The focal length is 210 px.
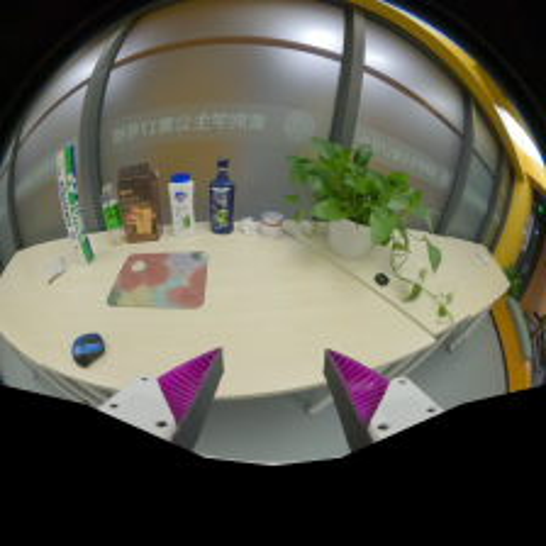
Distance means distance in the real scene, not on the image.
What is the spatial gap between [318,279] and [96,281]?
62.2 cm

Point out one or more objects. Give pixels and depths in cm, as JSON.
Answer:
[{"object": "brown box", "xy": [137, 201], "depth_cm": 50.9}, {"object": "dark bottle", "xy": [223, 193], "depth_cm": 58.7}, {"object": "reddish mouse mat", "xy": [159, 279], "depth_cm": 47.8}, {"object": "white bottle", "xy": [181, 205], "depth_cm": 57.6}, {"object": "potted plant", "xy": [354, 196], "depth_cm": 50.3}, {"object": "pale desk", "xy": [269, 330], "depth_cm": 41.4}]

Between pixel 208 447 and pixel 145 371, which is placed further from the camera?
pixel 208 447

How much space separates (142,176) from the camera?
0.47 meters

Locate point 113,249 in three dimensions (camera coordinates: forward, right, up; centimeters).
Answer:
(54.9, -52.5, 7.4)

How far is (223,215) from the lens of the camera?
632 mm

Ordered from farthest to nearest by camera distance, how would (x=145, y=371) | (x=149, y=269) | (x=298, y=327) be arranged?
(x=149, y=269), (x=298, y=327), (x=145, y=371)

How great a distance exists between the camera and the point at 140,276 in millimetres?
473

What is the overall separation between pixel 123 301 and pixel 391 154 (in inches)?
44.98

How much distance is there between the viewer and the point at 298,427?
0.85m

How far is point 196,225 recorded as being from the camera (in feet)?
2.32

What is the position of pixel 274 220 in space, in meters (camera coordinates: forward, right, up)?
(0.652, 0.003, 0.161)

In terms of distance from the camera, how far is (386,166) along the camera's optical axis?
80.2 cm

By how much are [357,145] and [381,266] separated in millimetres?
516

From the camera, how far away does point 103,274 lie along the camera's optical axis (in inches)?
18.11

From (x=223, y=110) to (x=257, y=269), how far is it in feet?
1.86

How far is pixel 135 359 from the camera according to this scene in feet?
1.01

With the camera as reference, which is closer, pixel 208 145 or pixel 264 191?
pixel 208 145
